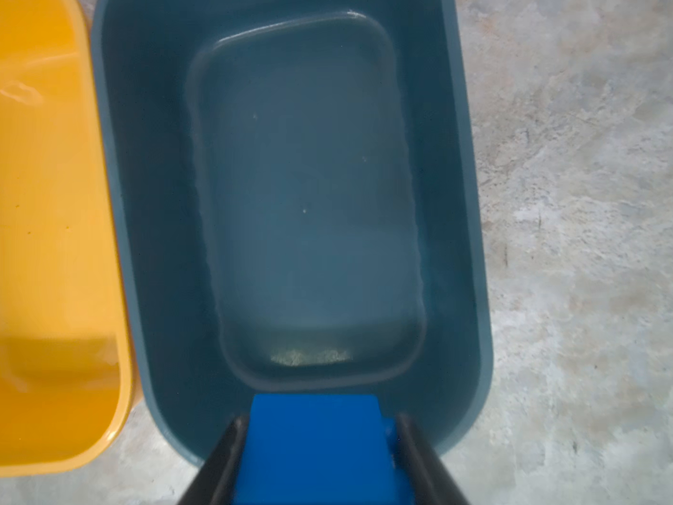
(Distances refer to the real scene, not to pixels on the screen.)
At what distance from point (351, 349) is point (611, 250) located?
0.168 m

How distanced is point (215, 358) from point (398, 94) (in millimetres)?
192

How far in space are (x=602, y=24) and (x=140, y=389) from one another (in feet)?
1.033

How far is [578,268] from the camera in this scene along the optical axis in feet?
0.661

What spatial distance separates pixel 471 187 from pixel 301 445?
112mm

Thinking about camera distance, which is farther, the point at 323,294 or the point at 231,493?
the point at 323,294

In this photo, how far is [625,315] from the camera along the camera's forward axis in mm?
201

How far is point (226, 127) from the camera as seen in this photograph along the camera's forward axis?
0.205 meters

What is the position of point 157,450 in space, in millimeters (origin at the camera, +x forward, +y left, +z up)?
(225, 128, -133)

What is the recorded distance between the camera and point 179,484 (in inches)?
8.86

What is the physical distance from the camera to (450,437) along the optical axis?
143 millimetres

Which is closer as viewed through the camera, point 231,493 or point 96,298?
point 231,493

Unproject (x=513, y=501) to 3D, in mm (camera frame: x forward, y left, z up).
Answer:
(211, -114, -150)

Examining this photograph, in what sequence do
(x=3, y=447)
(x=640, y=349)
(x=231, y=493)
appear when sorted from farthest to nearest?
(x=640, y=349), (x=3, y=447), (x=231, y=493)

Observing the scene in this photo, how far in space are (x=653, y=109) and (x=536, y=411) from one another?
18.3cm

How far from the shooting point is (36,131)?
8.41 inches

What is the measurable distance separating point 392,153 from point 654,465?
24.1cm

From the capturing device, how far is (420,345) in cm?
20.0

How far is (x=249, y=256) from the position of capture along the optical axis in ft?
0.684

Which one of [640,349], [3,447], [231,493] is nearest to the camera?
[231,493]

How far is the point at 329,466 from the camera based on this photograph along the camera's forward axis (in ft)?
0.249

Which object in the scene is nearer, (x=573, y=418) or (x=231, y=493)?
(x=231, y=493)

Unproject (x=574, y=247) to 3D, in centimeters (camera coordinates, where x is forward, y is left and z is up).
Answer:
(20.1, -14.5, 0.3)
